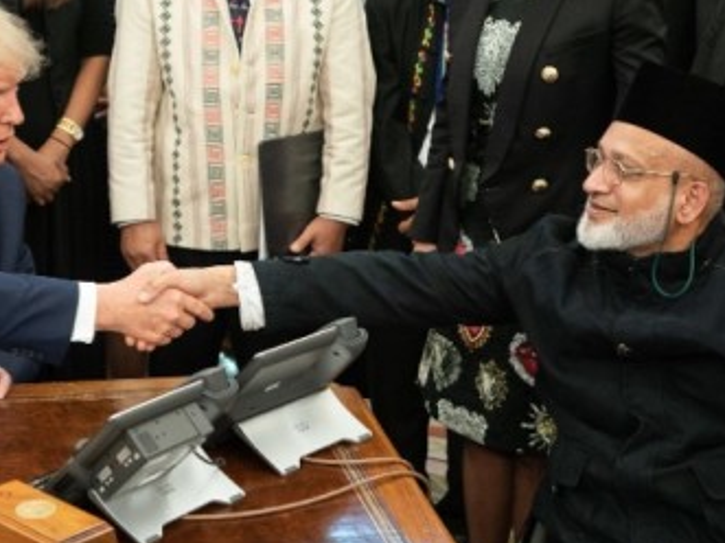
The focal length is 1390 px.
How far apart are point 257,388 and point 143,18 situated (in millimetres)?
1256

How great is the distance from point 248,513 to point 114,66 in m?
1.46

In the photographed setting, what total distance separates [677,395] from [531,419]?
1.92ft

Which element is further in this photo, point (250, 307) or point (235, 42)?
point (235, 42)

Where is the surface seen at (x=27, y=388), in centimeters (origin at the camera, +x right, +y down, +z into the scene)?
(-51, 18, 211)

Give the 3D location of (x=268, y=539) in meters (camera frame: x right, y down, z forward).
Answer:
(-0.12, 0.33, 1.71)

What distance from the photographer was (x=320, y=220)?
9.86 feet

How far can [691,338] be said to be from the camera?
2.06 metres

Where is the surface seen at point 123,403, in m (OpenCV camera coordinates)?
(-0.36, 0.20, 2.06)

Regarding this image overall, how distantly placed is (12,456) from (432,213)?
118 centimetres

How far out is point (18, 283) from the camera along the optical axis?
6.99 feet

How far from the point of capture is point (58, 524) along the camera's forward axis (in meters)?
1.57

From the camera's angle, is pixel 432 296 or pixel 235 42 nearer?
pixel 432 296

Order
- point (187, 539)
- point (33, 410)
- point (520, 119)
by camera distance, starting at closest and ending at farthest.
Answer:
point (187, 539) → point (33, 410) → point (520, 119)

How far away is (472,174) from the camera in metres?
2.73

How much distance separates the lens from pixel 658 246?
84.3 inches

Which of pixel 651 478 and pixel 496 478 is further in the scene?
pixel 496 478

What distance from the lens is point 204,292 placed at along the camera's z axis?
232cm

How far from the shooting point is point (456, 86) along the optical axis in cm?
271

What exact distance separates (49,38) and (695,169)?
1.59m

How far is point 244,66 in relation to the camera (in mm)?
2937

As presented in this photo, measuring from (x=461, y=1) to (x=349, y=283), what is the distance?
757 mm

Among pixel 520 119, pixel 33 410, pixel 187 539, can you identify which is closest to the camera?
pixel 187 539
